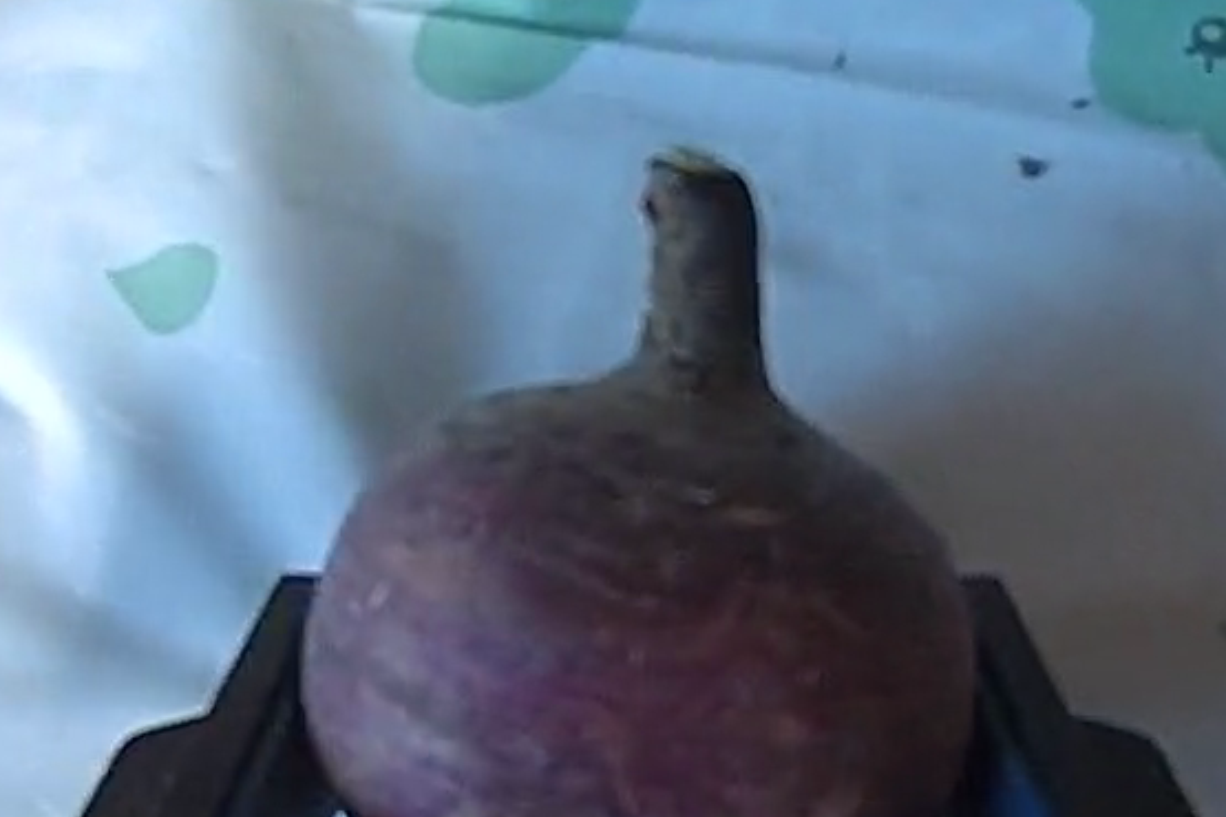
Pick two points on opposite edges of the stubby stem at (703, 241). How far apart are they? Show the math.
Actual size ≈ 1.7 cm
Opposite edges: (703, 155), (703, 394)
Size in the image = 394 - 155 = 239 px
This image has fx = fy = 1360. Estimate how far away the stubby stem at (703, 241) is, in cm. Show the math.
Distance from the camera = focal length × actual size / size in the image = 1360 × 1.7 / 239 = 9.7 cm
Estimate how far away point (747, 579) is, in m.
0.085
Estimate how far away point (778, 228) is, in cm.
16.1
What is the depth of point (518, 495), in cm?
8.9
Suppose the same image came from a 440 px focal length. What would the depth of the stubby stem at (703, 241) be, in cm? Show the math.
Distance from the camera = focal length × actual size / size in the image = 440 × 1.7 / 239 = 3.1 cm
